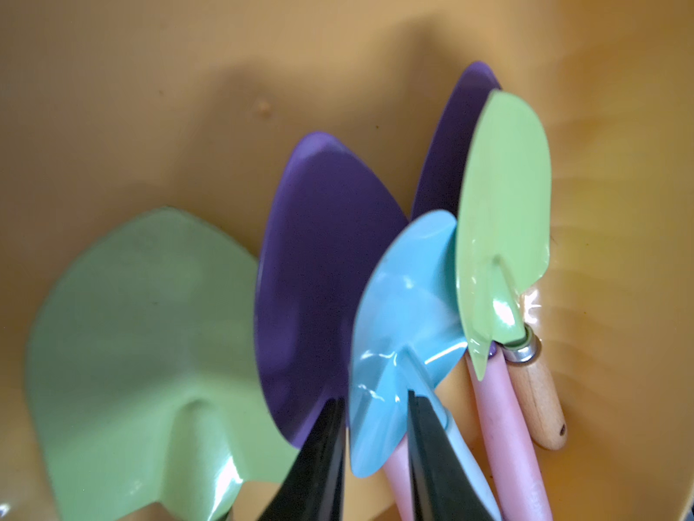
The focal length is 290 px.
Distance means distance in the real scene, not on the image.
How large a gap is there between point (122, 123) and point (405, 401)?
109 mm

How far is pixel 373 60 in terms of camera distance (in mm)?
89

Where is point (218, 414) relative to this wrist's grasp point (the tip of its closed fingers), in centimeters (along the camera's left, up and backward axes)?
(5.2, -0.1, -0.9)

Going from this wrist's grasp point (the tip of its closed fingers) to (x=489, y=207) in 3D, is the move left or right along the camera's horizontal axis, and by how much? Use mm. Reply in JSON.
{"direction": "right", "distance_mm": 38}

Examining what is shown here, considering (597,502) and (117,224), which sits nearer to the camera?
(117,224)

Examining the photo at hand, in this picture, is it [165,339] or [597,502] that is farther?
[597,502]

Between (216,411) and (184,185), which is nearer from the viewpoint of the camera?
(184,185)

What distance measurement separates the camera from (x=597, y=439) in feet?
0.507

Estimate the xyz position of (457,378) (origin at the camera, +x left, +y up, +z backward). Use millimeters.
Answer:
(-57, -56, -145)

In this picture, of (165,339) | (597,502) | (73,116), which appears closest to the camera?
(73,116)

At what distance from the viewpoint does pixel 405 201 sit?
107 millimetres

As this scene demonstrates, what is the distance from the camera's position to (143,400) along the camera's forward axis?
0.315ft

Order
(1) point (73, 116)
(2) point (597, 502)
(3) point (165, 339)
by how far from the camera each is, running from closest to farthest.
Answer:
1. (1) point (73, 116)
2. (3) point (165, 339)
3. (2) point (597, 502)

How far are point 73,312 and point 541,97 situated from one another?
0.168 m

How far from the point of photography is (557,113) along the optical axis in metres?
0.109

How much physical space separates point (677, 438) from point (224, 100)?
0.216 meters

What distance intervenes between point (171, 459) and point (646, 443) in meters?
0.208

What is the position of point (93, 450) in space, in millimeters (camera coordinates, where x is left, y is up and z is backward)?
(74, -53, -94)

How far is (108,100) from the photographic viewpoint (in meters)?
0.073

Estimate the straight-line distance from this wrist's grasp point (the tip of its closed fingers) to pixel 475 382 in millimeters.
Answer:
71

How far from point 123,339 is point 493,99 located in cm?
12.3

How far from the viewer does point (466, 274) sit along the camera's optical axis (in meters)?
0.090

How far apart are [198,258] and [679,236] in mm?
160

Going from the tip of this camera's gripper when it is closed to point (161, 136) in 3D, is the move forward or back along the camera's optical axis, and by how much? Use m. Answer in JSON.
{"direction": "back", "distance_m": 0.017}

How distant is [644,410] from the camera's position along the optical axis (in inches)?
4.98

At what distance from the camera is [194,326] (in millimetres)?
95

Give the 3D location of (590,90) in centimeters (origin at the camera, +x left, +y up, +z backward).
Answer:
(-9.0, 5.8, -9.8)
